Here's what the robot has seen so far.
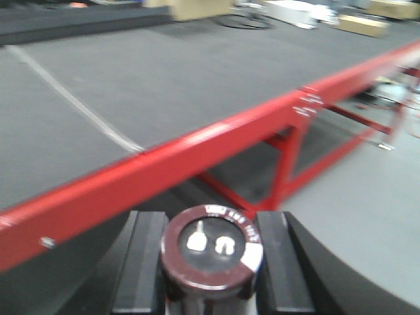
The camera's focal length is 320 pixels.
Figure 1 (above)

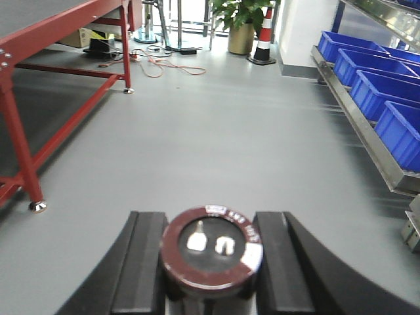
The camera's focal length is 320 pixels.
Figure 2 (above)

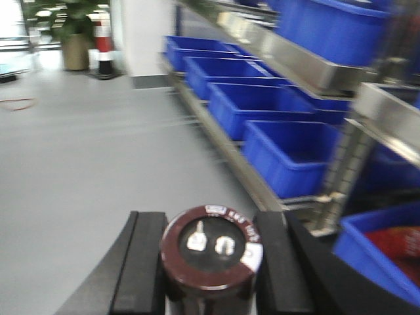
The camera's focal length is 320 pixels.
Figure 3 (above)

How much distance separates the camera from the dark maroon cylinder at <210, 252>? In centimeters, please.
The dark maroon cylinder at <210, 252> sits about 10.1 cm away.

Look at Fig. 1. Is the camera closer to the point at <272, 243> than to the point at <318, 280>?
No.

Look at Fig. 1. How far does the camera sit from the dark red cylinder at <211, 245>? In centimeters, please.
It's about 9.6 cm away.

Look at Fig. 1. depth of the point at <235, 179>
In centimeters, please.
About 177.1 cm.

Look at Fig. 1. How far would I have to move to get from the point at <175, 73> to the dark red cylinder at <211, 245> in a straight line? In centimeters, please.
approx 101.4 cm

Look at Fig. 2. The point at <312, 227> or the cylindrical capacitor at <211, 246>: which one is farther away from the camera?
The point at <312, 227> is the more distant one.

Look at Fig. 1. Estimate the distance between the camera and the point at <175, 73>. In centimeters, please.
Approximately 106.7 cm.

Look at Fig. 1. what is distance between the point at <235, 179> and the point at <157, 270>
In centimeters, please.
approx 169.4 cm

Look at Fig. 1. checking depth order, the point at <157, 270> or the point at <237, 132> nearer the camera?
The point at <157, 270> is closer to the camera.

